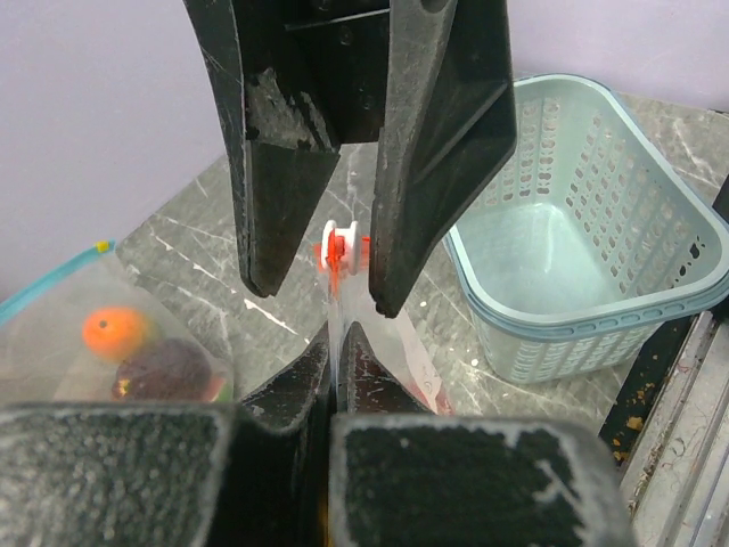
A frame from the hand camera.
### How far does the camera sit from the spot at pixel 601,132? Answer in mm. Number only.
451

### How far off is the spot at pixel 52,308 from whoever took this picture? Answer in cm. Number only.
40.5

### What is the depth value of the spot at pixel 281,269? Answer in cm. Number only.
15.4

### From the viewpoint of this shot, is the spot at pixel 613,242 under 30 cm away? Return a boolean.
False

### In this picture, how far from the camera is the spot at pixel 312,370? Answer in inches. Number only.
3.9

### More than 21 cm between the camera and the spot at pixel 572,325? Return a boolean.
True

